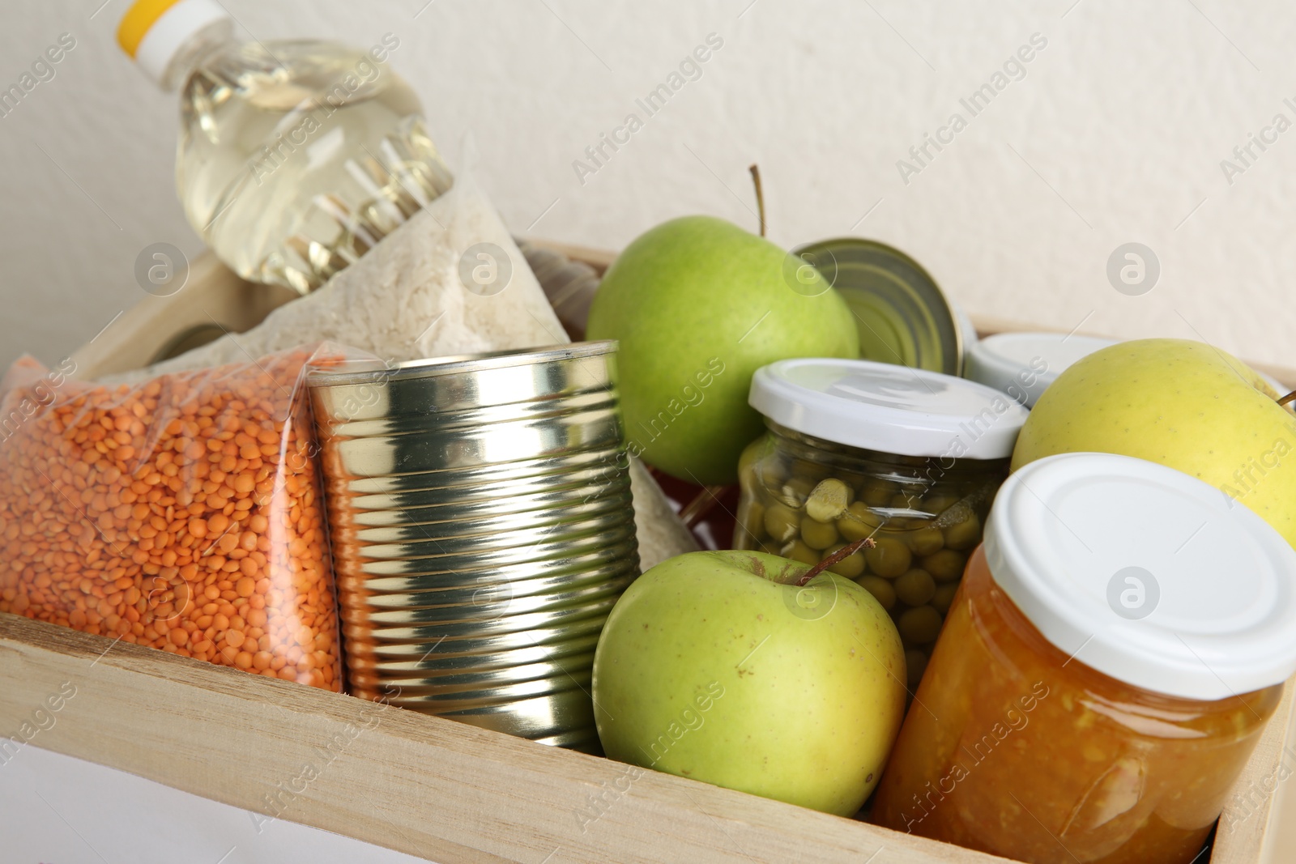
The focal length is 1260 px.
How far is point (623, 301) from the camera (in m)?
0.389
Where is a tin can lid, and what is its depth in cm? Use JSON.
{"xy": [449, 363], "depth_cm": 30.6}
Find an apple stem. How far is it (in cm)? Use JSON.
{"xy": [836, 559], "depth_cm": 32.0}
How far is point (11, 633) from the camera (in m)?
0.320
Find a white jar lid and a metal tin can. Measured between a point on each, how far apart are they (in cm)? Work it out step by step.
White jar lid: at (888, 407), depth ≈ 32.4 cm
Metal tin can: at (479, 533), depth ≈ 31.7 cm
Offset across the image ≈ 10.9 cm
Depth offset = 32.4 - 31.7 = 0.7 cm
Total distance = sqrt(offset across the image^2 + depth offset^2) = sqrt(10.9^2 + 0.7^2) = 10.9 cm
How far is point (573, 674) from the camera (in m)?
0.333
